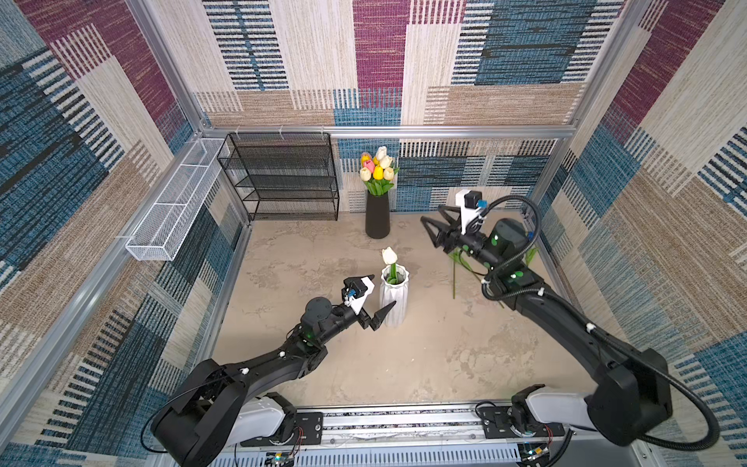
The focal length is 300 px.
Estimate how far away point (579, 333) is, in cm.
47.5
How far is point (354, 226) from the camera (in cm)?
120.1
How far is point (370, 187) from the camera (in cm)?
96.1
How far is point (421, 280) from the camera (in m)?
1.046
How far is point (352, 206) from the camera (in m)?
1.251
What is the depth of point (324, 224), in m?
1.198
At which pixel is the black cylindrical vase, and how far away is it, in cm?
(377, 209), 108.0 cm
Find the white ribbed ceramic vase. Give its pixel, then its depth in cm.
(397, 293), 77.0 cm
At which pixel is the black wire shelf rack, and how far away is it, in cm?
(304, 186), 117.2 cm
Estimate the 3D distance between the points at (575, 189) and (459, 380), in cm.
73.8
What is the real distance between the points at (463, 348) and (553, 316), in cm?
41.7
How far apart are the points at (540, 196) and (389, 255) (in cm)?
82.6
